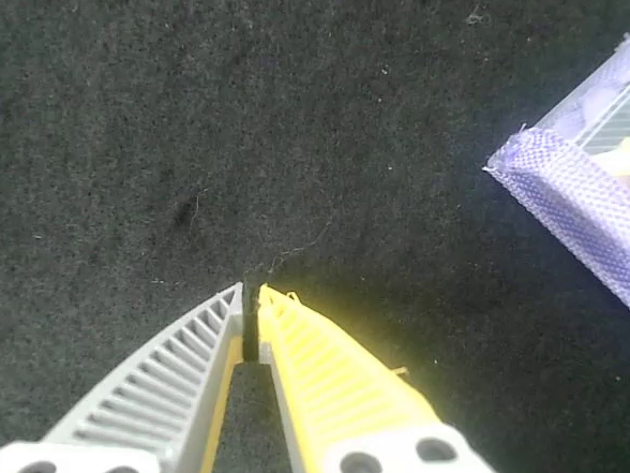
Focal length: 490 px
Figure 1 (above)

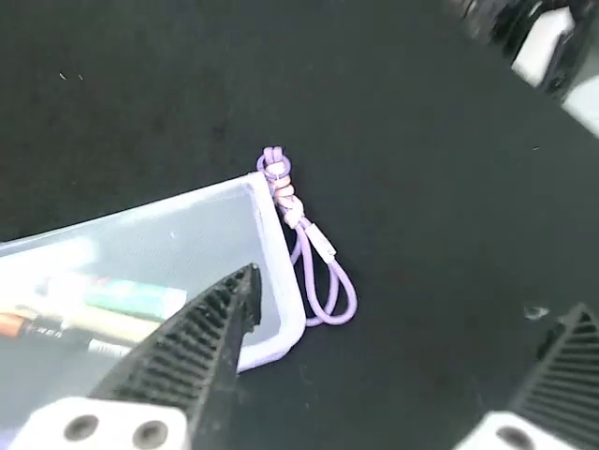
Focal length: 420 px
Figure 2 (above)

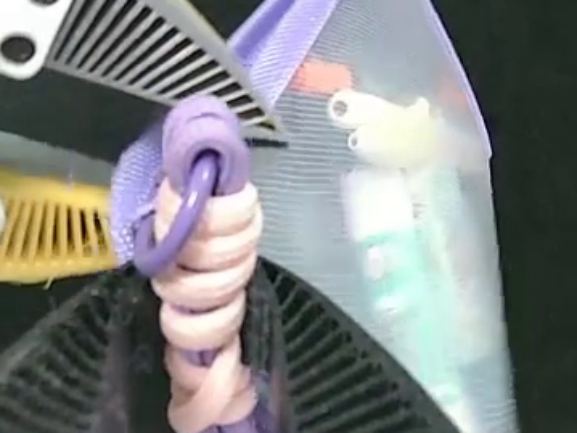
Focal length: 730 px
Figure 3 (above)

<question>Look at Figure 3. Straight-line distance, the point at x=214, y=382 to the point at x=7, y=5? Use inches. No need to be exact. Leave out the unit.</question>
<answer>3</answer>
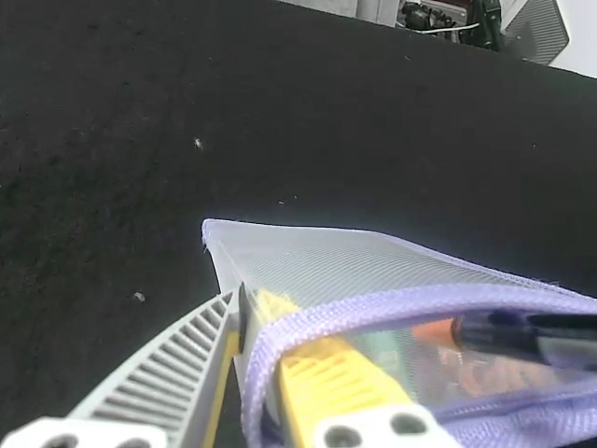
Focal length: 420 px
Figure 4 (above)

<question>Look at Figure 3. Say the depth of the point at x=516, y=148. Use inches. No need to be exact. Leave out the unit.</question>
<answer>13</answer>
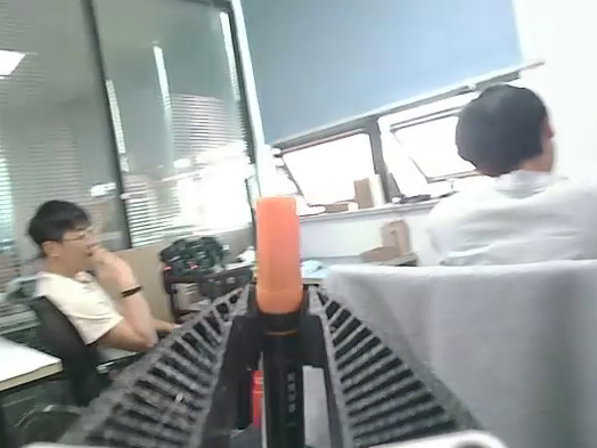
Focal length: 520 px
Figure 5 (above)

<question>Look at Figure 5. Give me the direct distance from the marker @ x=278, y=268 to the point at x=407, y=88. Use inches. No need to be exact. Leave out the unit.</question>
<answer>97</answer>
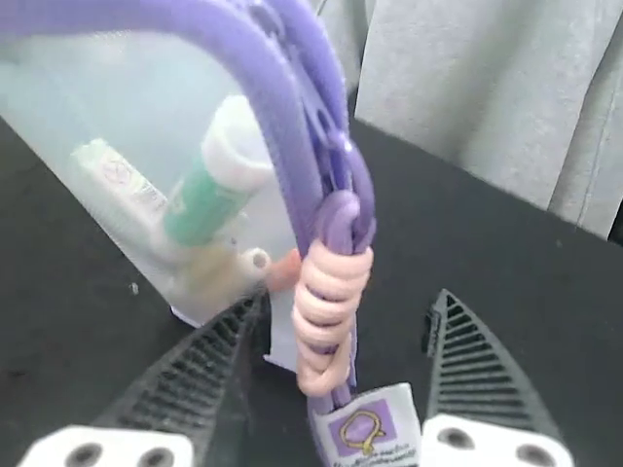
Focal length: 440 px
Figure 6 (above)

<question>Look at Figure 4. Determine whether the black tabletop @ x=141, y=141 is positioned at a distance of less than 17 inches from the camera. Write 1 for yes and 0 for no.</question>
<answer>1</answer>
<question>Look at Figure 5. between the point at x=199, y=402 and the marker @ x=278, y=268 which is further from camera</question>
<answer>marker @ x=278, y=268</answer>
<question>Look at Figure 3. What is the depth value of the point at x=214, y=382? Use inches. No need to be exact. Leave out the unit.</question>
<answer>5</answer>
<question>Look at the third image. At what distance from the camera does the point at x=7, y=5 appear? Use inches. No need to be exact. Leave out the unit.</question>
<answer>5</answer>
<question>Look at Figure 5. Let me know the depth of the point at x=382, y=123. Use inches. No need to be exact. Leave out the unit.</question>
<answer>101</answer>
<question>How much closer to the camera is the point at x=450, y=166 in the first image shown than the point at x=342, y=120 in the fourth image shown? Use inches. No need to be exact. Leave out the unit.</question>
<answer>8</answer>
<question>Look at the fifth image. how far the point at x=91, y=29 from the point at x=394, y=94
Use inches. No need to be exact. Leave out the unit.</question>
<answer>65</answer>
